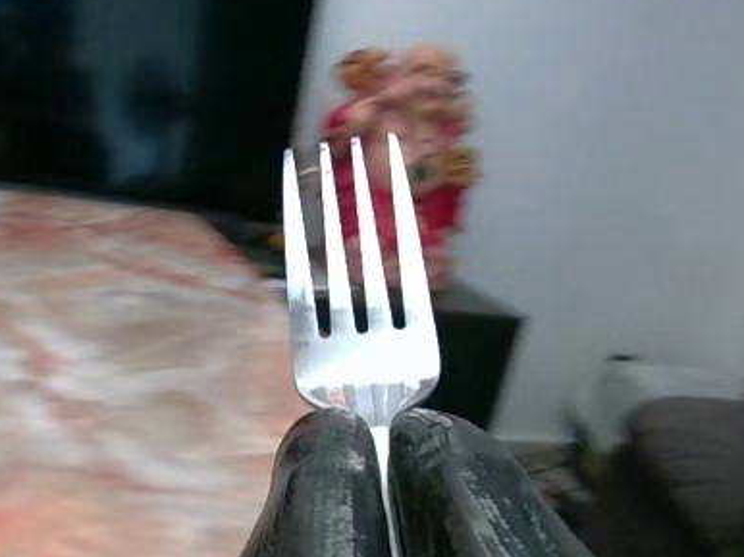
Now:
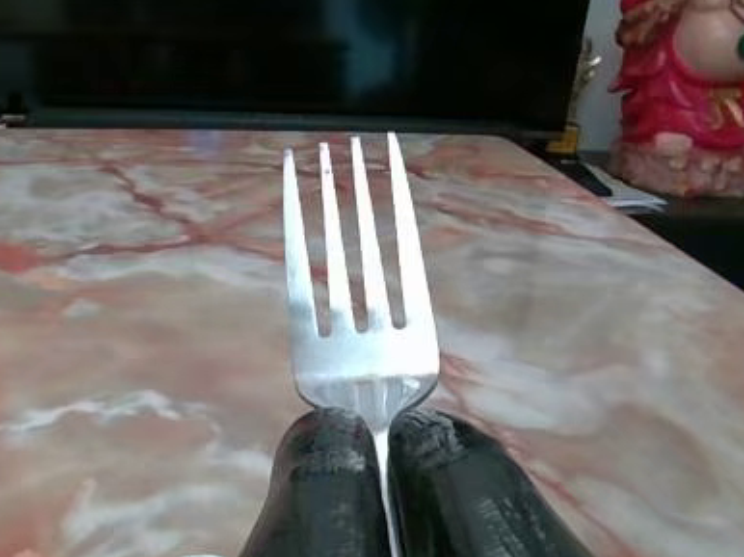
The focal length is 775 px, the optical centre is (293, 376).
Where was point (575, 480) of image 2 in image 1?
[100, 433]
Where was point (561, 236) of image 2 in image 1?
[196, 287]
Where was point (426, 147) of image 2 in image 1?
[118, 215]
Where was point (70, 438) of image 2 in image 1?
out of view
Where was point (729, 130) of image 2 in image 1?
hidden
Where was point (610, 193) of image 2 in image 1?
hidden
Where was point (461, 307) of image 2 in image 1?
[77, 326]
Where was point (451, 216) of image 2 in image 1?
[109, 266]
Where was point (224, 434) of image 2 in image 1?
out of view
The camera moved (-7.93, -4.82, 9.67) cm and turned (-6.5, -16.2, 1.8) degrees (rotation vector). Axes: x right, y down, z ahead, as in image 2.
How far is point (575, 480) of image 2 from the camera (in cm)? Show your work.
In image 1: (100, 433)
Lens distortion: small
Corrected for the turn = (100, 433) rotated by (6.5, 16.2, -1.8) degrees = (324, 346)
Disparity in x = 324 − 575 = -251 px
Pixels from centre = 324 − 293 = 31 px
Depth = (focal length × move right − pixels from centre × move ahead) ÷ disparity = (775 × (-7.93) − 31 × 9.67) ÷ (-251) = (-6145.75 − 299.77) ÷ (-251) = -6445.52 ÷ (-251) = 25.7 cm
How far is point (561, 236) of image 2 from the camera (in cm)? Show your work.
In image 1: (196, 287)
Lens distortion: small
Corrected for the turn = (196, 287) rotated by (6.5, 16.2, -1.8) degrees = (413, 195)
Disparity in x = 413 − 561 = -148 px
Pixels from centre = 413 − 293 = 120 px
Depth = (focal length × move right − pixels from centre × move ahead) ÷ disparity = (775 × (-7.93) − 120 × 9.67) ÷ (-148) = (-6145.75 − 1160.4) ÷ (-148) = -7306.15 ÷ (-148) = 49.4 cm
